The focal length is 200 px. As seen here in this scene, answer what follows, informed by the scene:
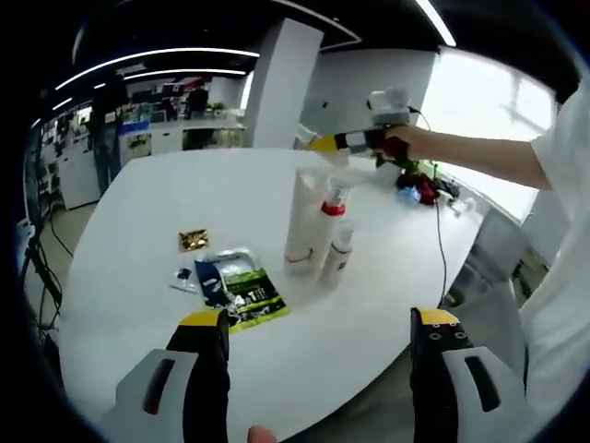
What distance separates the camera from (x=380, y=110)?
272mm

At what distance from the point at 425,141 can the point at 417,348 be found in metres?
0.314

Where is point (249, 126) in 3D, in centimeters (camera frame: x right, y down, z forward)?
(-94.8, -147.7, 248.6)

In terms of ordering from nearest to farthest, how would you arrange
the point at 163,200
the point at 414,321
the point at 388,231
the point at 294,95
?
the point at 414,321, the point at 163,200, the point at 388,231, the point at 294,95

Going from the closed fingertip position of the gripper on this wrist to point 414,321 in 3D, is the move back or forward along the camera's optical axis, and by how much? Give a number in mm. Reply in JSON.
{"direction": "back", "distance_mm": 28}

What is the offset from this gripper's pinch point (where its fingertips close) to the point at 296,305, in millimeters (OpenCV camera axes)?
(-24, 70, 159)

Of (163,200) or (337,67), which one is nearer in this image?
(163,200)

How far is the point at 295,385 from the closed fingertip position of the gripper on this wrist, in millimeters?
150

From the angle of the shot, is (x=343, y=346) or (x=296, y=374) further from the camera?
(x=343, y=346)

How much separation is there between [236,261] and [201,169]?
53.2 cm

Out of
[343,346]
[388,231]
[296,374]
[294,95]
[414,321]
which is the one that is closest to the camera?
[414,321]

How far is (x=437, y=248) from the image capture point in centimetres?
54.5

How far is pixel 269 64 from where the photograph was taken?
6.138 feet

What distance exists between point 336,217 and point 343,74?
3.311m

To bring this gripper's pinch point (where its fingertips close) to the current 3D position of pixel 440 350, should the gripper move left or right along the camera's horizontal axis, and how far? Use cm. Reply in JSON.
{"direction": "right", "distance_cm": 5.8}

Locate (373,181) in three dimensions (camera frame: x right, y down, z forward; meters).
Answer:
(0.329, -0.254, 1.020)

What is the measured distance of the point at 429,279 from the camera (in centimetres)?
40.4

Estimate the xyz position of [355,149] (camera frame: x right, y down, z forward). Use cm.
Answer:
(7.2, -13.5, 31.7)

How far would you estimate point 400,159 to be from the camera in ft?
1.077

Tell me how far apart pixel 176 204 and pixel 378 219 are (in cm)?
60.7

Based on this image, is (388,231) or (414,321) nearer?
(414,321)

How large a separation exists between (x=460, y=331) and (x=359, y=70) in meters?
3.341

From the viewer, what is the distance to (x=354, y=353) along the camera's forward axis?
231 millimetres

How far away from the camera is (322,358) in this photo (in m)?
0.217

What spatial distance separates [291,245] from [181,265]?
20.3 centimetres

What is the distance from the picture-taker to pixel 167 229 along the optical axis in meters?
0.340

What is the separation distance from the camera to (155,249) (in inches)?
11.21
